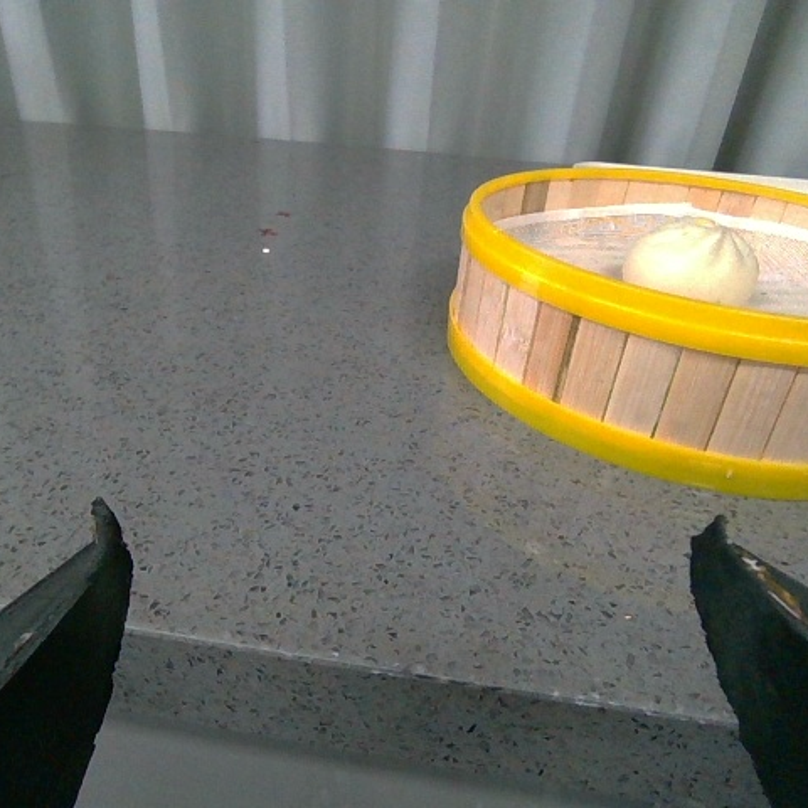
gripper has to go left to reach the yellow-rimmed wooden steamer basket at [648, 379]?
Nope
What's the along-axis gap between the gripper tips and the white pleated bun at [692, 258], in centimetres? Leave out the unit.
21.2
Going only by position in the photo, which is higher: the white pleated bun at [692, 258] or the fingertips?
The white pleated bun at [692, 258]
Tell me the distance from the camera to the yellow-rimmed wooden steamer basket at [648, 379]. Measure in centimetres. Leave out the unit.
23.1
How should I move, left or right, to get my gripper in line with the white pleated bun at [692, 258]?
right
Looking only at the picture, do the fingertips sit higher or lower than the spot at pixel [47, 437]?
Lower
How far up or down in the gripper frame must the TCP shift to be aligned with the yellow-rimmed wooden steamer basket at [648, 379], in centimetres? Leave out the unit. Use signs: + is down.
3.6
